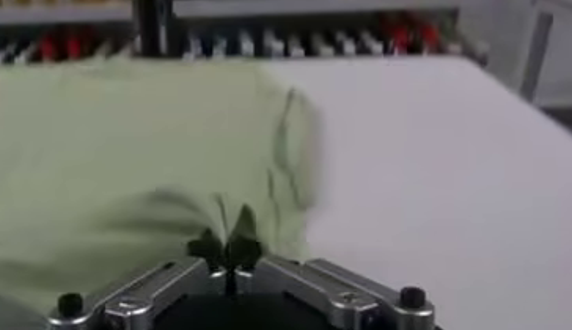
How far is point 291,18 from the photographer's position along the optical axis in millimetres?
1423

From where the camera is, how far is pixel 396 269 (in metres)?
0.392

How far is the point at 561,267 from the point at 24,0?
4.397ft

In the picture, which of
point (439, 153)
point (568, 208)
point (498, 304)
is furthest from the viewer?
point (439, 153)

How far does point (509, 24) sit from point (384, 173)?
1.123 metres

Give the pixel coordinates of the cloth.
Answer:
(19, 176)

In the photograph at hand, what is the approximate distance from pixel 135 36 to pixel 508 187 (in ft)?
3.352

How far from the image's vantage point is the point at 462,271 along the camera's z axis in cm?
39.4

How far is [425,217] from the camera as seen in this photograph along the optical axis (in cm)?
45.2

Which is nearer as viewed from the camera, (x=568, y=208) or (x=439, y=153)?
(x=568, y=208)

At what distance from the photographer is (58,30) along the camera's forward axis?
4.434ft

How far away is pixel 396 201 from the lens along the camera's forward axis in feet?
1.552

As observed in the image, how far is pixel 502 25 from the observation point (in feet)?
4.797

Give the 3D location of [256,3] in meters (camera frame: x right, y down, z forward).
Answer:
(-0.077, -0.412, 1.315)

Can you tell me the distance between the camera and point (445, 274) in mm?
390

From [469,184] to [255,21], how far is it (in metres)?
1.012

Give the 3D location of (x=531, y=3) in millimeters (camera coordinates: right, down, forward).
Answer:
(598, -399, 1354)
